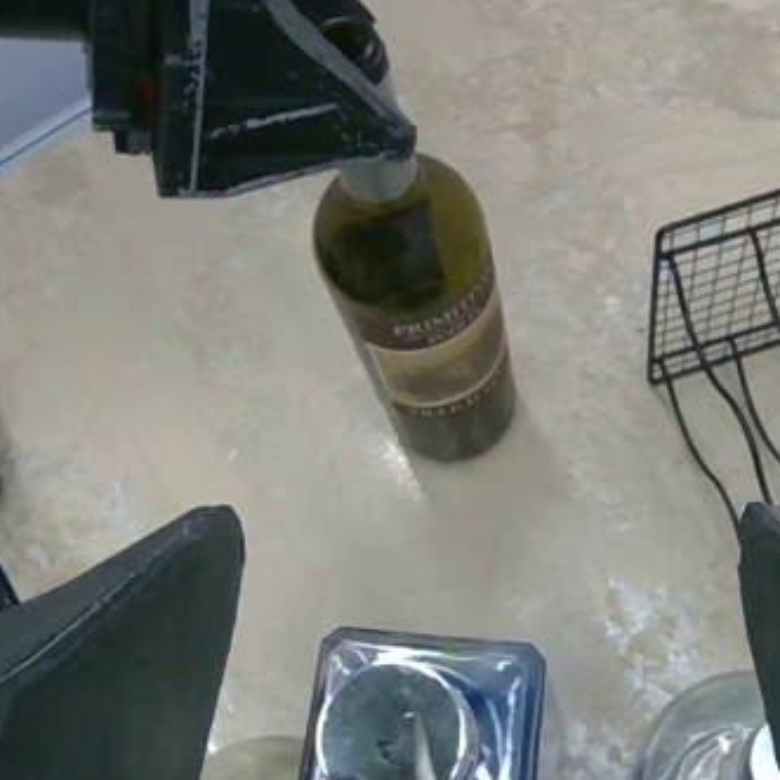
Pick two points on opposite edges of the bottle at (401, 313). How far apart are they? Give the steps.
True size ~ 6.6 cm
Edge pixels: (346, 326), (496, 293)
Size in the image = sqrt((496 - 346)**2 + (326 - 293)**2) = 154 px
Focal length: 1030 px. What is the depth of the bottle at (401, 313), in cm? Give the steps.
Distance = focal length * true size / size in the image = 1030 * 6.6 / 154 = 44.1 cm
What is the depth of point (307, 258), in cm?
65.3
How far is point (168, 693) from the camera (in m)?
0.104
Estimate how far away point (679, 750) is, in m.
0.383
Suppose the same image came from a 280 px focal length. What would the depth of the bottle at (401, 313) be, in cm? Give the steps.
Distance = focal length * true size / size in the image = 280 * 6.6 / 154 = 12.0 cm
